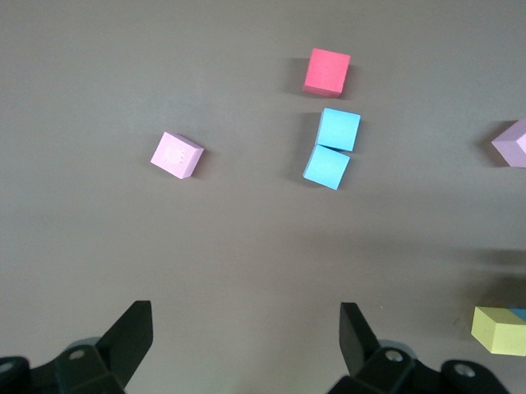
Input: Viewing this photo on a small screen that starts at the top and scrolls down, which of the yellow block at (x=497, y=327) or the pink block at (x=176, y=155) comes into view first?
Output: the pink block
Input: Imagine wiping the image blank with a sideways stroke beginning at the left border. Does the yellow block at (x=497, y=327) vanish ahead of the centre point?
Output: no
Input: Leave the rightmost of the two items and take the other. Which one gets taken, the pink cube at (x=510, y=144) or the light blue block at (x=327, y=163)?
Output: the light blue block
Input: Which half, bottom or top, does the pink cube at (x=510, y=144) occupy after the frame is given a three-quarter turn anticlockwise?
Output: bottom
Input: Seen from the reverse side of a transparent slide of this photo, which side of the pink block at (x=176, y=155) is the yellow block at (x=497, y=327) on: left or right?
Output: left
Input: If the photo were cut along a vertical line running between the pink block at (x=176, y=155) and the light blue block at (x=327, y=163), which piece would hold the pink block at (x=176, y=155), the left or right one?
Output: left
